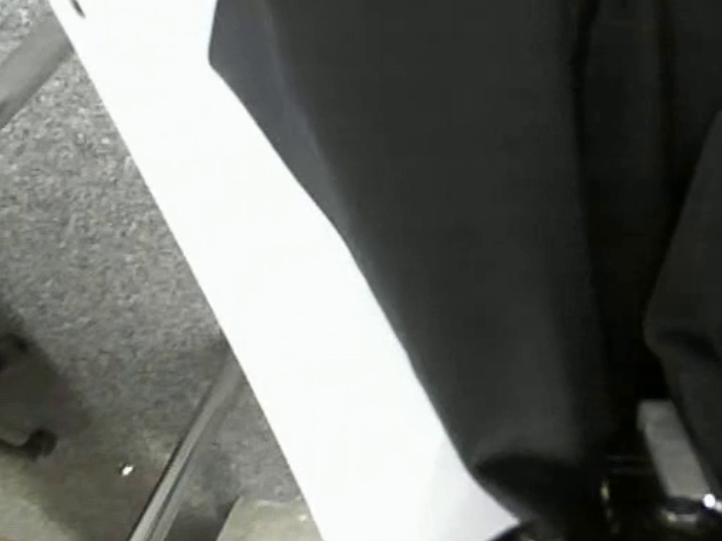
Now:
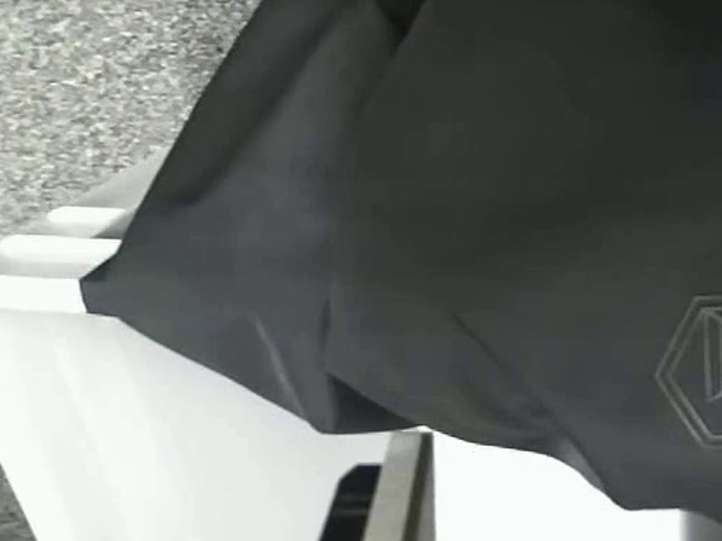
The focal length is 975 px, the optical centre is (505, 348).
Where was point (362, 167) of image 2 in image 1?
out of view
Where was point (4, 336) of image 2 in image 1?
out of view
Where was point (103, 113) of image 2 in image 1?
out of view
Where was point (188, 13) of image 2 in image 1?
out of view
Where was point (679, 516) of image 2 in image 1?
out of view
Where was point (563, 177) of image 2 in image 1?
out of view
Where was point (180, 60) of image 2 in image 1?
out of view
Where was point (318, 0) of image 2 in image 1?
out of view
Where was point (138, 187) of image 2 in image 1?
out of view
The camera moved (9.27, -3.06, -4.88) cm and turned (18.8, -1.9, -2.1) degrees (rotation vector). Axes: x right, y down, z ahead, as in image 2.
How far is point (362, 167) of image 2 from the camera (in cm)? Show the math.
Same point in image 1: out of view, so can't triangulate
Depth by eye ≈ 35.6 cm
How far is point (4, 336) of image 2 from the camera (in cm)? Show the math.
Same point in image 1: out of view, so can't triangulate
Depth by eye ≈ 44.5 cm
